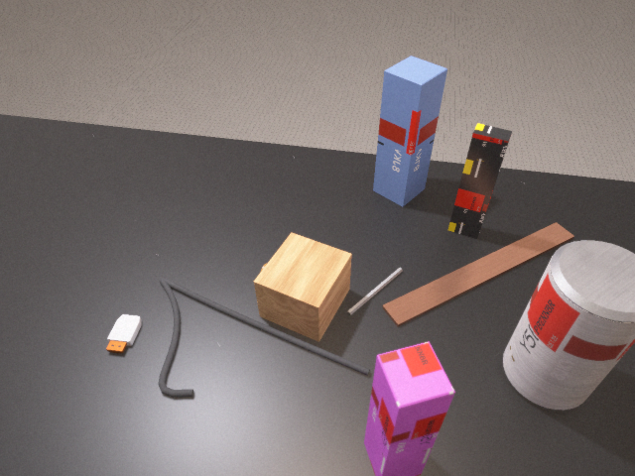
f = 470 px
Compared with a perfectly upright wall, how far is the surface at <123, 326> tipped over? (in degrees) 90
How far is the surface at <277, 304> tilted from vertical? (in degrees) 0
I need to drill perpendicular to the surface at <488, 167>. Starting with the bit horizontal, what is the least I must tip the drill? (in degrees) 0
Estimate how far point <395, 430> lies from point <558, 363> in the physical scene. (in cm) 13.6
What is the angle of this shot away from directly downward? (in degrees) 45
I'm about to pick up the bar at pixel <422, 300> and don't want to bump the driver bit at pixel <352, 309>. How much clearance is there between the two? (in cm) 1.4
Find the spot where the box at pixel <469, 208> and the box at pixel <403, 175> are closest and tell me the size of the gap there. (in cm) 5.1
